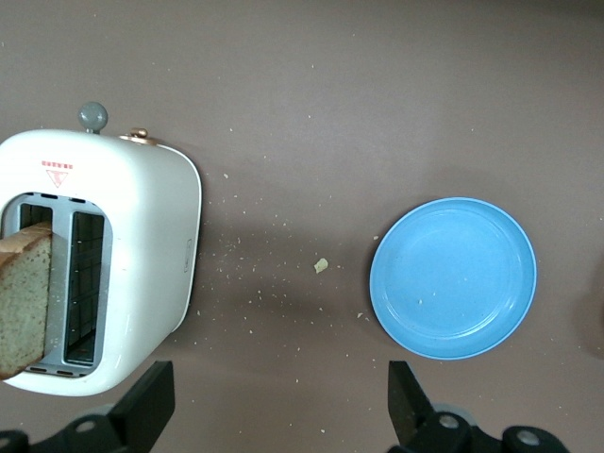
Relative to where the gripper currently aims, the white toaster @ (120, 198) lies 0.133 m left and 0.077 m up.
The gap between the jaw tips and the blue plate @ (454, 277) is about 0.347 m.
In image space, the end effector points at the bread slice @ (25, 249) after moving up.
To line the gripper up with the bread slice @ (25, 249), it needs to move 0.193 m left.
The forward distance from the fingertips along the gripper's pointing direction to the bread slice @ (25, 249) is 0.103 m.
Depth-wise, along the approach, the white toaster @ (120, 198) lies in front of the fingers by 0.124 m.
